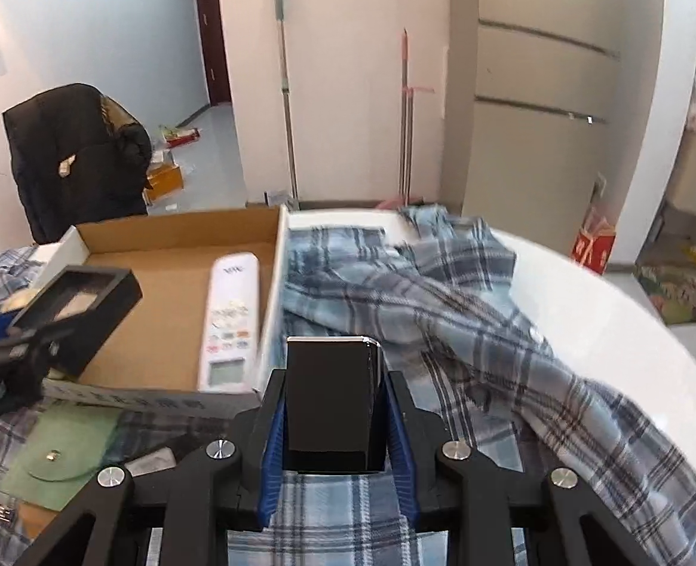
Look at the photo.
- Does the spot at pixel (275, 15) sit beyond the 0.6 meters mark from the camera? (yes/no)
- Yes
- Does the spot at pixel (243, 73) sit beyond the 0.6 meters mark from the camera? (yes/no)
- Yes
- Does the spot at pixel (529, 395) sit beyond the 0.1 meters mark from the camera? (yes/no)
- Yes
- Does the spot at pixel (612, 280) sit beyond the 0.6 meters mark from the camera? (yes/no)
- Yes
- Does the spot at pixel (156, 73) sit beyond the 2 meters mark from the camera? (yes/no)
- Yes
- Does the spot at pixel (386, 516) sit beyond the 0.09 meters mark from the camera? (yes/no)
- Yes
